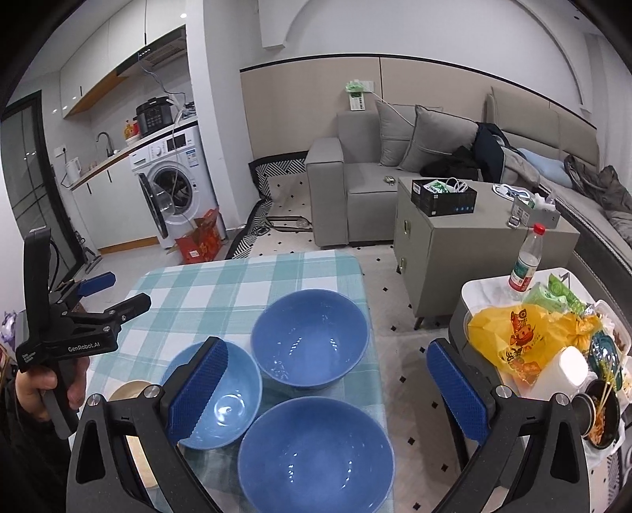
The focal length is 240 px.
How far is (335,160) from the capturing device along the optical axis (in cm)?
106.1

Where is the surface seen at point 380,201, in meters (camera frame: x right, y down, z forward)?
(0.266, -0.358, 1.166)

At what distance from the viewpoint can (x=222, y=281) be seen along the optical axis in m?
0.573

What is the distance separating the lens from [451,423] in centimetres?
60.2

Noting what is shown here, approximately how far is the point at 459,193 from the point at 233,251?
132.1cm

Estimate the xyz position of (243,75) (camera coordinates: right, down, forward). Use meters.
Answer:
(-0.634, -1.499, 1.295)

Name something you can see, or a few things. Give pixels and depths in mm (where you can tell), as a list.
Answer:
- plate (126, 390)
- yellow bag (513, 336): 416 mm
- washing machine (170, 189)
- bottle (525, 260): 468 mm
- low side table (486, 287): 588 mm
- sofa (355, 177): 1314 mm

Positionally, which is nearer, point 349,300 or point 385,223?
point 349,300

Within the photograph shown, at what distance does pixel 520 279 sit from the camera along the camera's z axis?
0.496 metres

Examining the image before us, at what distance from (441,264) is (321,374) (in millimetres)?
504

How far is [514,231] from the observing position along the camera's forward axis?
58.0 cm

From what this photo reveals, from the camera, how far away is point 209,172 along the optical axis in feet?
4.355

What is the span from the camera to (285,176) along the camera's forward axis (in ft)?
6.072

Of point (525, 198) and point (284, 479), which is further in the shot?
point (525, 198)

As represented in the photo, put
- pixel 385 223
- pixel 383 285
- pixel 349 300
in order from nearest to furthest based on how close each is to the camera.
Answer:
1. pixel 349 300
2. pixel 383 285
3. pixel 385 223

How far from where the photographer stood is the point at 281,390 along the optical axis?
0.350m

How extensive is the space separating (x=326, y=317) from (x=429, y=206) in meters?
0.451

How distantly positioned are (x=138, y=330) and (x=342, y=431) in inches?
20.70
